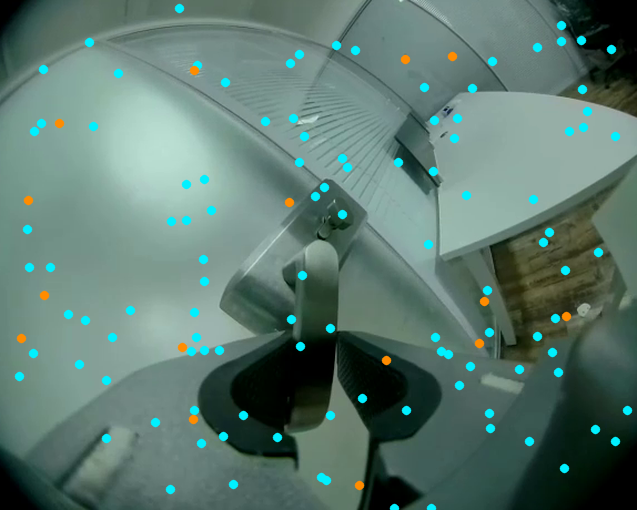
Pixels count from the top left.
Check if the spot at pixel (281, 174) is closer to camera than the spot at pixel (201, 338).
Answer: No
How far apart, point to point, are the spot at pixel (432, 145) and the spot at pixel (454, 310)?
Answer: 94.2 cm
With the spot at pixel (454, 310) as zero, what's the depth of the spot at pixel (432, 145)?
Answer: 43.9 cm
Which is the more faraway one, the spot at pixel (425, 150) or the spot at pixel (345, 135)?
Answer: The spot at pixel (425, 150)
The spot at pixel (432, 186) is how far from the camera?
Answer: 57.2 cm
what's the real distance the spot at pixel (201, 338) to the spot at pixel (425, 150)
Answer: 90.2 cm
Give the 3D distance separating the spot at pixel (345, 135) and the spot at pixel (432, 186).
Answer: 42.9 cm
